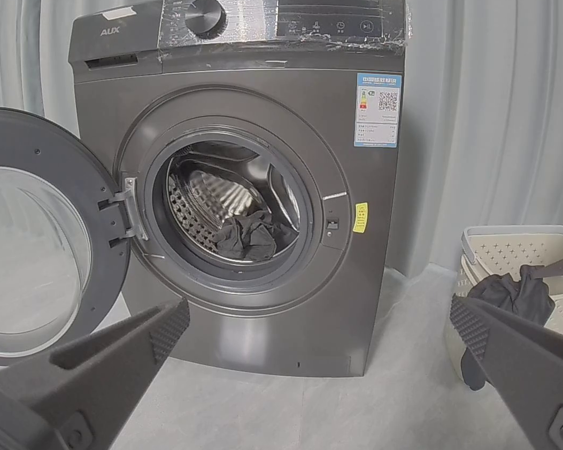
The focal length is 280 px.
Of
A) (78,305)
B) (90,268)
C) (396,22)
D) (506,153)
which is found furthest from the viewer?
(506,153)

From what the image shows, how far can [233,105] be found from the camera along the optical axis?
0.408 m

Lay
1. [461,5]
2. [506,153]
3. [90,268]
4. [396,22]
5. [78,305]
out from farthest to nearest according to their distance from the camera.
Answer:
[506,153], [461,5], [90,268], [78,305], [396,22]

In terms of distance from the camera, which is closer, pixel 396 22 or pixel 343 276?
pixel 396 22

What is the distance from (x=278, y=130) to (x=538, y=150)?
92.4 cm

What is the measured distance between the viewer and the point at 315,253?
51.5 cm

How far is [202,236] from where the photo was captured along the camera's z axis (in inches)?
26.47

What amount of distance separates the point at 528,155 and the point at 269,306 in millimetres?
963

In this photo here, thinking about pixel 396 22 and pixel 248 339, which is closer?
pixel 396 22

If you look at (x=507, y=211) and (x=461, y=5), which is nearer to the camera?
(x=461, y=5)

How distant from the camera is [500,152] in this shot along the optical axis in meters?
0.718

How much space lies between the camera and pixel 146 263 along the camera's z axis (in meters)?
0.597

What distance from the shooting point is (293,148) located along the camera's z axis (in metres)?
0.429

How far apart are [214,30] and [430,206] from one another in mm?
850

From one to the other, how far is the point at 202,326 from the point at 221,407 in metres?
0.216

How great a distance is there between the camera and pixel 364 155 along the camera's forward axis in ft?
1.336

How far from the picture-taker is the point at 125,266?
540 mm

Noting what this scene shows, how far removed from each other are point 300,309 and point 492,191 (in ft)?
2.508

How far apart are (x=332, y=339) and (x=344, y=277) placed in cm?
18.3

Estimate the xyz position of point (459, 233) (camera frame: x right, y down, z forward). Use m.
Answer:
(0.660, 0.058, 0.930)

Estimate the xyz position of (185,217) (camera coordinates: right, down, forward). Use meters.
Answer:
(-0.229, -0.012, 0.658)

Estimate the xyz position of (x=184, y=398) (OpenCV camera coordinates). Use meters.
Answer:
(-0.250, 0.452, 0.665)

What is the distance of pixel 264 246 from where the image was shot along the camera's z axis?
66.0cm
